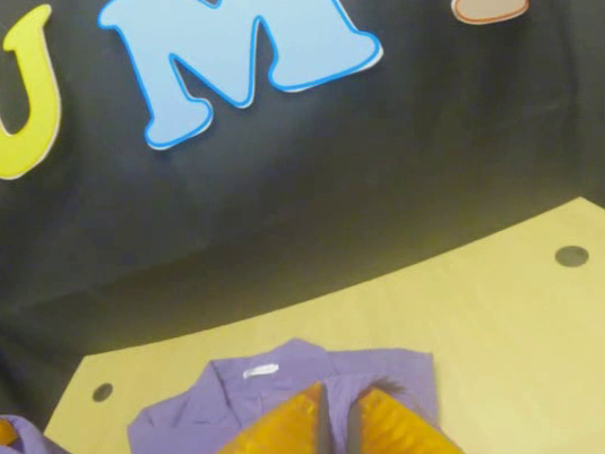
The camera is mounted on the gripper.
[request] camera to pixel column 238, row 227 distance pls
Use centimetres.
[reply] 52.5
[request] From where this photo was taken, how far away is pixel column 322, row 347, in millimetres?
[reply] 468
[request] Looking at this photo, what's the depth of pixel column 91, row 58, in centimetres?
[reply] 41.6
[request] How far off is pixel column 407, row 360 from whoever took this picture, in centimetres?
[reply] 37.2
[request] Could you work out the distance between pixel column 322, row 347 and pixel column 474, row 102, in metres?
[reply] 0.439
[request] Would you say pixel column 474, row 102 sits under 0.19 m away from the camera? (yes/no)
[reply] No.
